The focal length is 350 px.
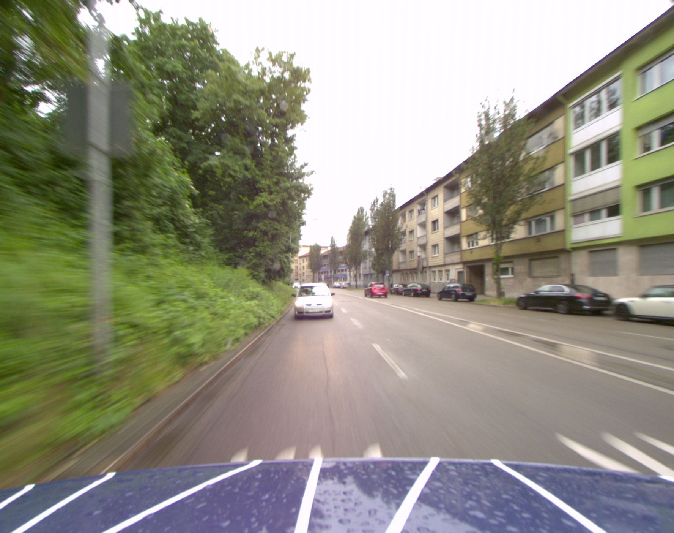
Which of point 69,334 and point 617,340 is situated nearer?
point 69,334

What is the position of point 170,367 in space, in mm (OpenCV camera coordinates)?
(-2552, 1550, 5047)

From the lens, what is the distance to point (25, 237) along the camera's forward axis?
222 inches

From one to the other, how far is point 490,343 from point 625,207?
49.0ft

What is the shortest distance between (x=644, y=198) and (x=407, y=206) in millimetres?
35182

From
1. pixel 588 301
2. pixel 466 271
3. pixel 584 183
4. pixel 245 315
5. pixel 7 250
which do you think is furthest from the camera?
pixel 466 271

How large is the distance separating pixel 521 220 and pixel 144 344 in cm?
2299

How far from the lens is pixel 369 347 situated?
344 inches

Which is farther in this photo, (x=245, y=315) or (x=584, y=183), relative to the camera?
(x=584, y=183)

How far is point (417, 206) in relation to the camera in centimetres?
4886

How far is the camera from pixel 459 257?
36.8 metres

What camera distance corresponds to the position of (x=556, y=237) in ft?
76.2

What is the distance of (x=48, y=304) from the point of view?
375cm

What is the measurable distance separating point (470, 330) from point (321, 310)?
5.74m

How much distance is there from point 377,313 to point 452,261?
23.6 meters

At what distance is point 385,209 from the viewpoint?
49.2 metres

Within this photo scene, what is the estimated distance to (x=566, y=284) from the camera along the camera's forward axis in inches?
895

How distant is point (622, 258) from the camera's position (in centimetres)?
1899

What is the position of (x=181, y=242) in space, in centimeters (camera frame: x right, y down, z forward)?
(-709, -104, 1534)

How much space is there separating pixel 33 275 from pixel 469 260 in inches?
1365

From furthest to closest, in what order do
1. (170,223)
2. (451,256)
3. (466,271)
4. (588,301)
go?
1. (451,256)
2. (466,271)
3. (588,301)
4. (170,223)

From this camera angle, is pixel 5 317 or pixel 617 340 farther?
pixel 617 340

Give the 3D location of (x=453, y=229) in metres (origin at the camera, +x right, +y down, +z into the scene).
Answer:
(12.32, -3.84, 38.07)
